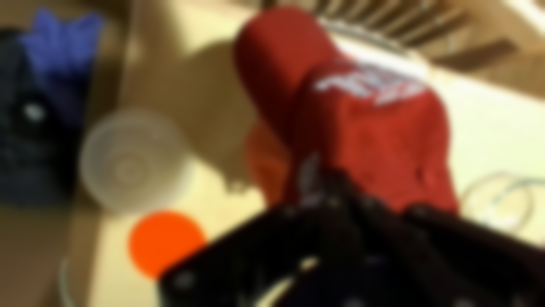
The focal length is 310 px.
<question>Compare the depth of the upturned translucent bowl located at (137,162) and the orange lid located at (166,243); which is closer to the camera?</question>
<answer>Should be the upturned translucent bowl.</answer>
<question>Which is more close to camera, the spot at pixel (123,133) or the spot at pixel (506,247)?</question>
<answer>That would be the spot at pixel (506,247).</answer>
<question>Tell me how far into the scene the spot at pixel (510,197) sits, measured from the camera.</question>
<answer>Close to 25.1 inches.</answer>
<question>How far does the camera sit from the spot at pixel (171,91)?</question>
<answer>About 22.0 inches from the camera.</answer>
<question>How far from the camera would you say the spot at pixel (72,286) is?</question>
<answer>Close to 27.5 inches.</answer>
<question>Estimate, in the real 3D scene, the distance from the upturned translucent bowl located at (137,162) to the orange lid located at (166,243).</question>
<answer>They're about 7.3 inches apart.</answer>
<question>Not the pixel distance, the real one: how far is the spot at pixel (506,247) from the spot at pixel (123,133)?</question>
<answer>Close to 21.2 inches.</answer>
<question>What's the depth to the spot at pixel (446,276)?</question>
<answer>That's 3.1 inches.</answer>
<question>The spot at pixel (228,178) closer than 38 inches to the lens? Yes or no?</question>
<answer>Yes</answer>
